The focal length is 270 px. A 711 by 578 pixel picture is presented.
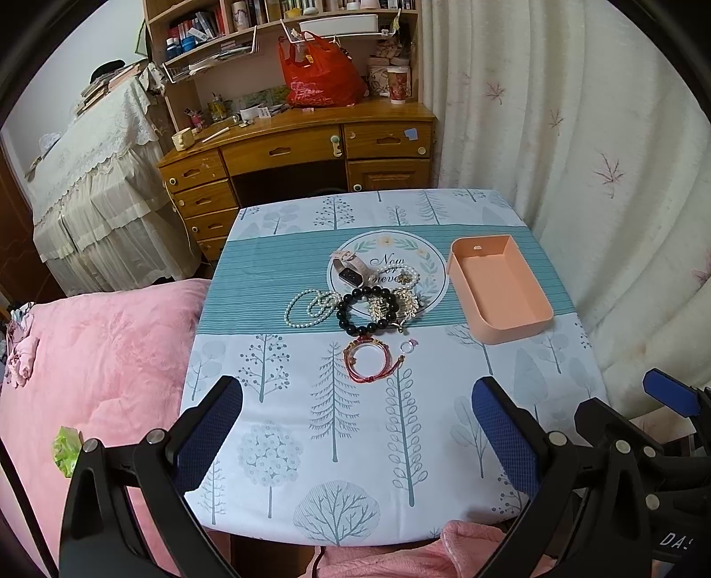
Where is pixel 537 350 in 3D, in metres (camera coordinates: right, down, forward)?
(0.277, 0.075, 0.344)

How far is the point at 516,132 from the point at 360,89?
2.596 ft

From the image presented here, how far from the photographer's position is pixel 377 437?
303 mm

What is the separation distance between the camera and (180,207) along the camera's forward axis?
1059 millimetres

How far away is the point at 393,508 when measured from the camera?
9.73 inches

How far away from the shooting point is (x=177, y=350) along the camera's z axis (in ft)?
1.831

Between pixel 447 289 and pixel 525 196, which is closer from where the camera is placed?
pixel 447 289

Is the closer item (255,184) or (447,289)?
(447,289)

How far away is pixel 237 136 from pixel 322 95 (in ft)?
1.234

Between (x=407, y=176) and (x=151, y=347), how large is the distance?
1.073 metres

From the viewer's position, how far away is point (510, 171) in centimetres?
54.6

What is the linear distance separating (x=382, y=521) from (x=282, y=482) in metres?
0.130

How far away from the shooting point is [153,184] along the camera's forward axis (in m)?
0.961

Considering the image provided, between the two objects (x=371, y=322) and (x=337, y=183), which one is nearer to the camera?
(x=371, y=322)

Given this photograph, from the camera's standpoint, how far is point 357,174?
1.014 meters

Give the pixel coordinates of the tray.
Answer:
(533, 320)

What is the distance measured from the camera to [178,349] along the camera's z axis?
1.837 ft

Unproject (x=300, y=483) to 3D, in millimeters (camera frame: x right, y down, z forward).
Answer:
(-65, 220, 273)
